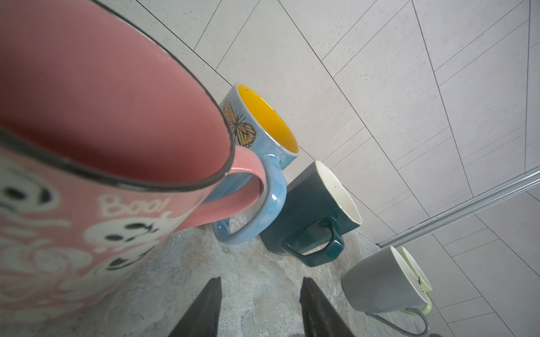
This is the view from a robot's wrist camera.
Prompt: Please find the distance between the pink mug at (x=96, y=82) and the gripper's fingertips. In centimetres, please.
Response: Approximately 12.2cm.

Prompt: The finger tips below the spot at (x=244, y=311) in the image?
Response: No.

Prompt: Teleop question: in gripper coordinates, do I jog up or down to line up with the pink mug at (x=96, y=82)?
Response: Up.

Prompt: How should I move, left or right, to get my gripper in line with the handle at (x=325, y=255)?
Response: Right.

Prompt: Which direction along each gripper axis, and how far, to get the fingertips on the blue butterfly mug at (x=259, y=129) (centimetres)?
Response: 0.1cm right; 5.5cm up; 8.3cm forward.

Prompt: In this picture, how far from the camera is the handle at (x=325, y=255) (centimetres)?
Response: Approximately 17.2cm.

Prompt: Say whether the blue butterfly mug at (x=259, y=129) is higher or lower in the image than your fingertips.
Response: Higher.

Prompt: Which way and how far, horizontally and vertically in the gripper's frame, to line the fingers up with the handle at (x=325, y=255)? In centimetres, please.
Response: 6.0cm right; 4.8cm down.

